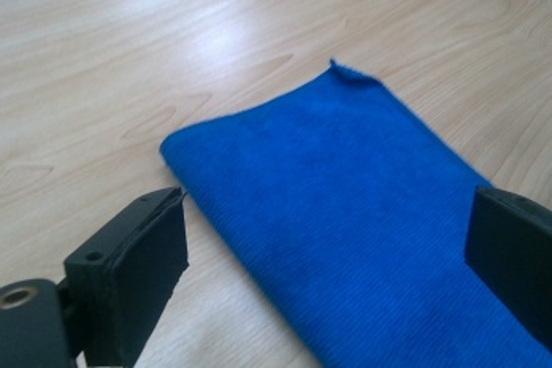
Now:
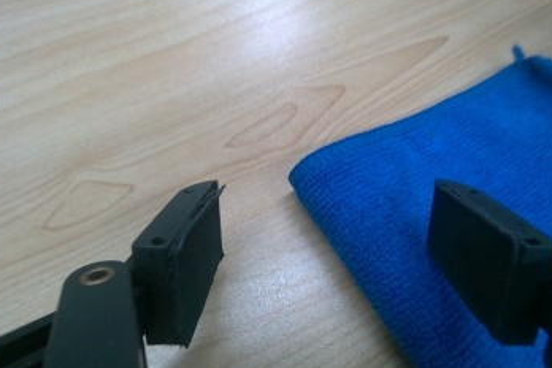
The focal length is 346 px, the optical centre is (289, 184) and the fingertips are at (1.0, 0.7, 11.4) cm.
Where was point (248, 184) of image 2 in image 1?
[136, 161]
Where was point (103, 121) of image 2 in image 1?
[29, 126]
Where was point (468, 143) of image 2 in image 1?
[289, 124]
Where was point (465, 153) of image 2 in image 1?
[286, 130]
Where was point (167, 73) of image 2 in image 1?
[79, 91]
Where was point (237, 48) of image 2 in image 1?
[133, 71]
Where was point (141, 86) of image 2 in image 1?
[59, 101]
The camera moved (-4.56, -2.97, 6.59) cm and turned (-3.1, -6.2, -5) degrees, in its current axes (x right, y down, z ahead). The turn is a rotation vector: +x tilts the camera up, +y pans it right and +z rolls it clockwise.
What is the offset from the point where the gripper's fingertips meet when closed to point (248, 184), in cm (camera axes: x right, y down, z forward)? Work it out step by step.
In image 1: (136, 161)
Lens distortion: small
Without the rotation = (136, 161) rotated by (3.1, 6.2, 5) degrees = (181, 132)
Shift in x = 181 - 248 = -67 px
Pixels from centre = 181 - 289 = -108 px
Depth = (focal length × move right - pixels from centre × move ahead) / shift = (346 × (-4.56) - (-108) × 6.59) / (-67) = (-1577.76 - (-711.72)) / (-67) = -866.04 / (-67) = 12.9 cm
Right of the camera = (x - centre x) × depth / focal length = (248 - 289) × 12.9 / 346 = -1.5 cm
Down from the camera = (y - centre y) × depth / focal length = (184 - 184) × 12.9 / 346 = 0.0 cm
Offset = (right, down, depth) - fingertips = (-1.5, 0.0, 12.9) - (1.0, 0.7, 11.4) = (-2.5, -0.7, 1.5) cm
Would the fingertips close on that exact spot? no
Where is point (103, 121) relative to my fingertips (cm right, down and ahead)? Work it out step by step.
In image 1: (29, 126)
Lens distortion: small
Without the rotation = (29, 126) rotated by (3.1, 6.2, 5) degrees = (87, 92)
Shift in y = 92 - 121 = -29 px
Pixels from centre = 92 - 184 = -92 px
Depth = (focal length × move down - pixels from centre × move ahead) / shift = (346 × (-2.97) - (-92) × 6.59) / (-29) = (-1027.62 - (-606.28)) / (-29) = -421.34 / (-29) = 14.5 cm
Right of the camera = (x - centre x) × depth / focal length = (103 - 289) × 14.5 / 346 = -7.8 cm
Down from the camera = (y - centre y) × depth / focal length = (121 - 184) × 14.5 / 346 = -2.6 cm
Offset = (right, down, depth) - fingertips = (-7.8, -2.6, 14.5) - (1.0, 0.7, 11.4) = (-8.8, -3.3, 3.1) cm
Would the fingertips close on that exact spot? no
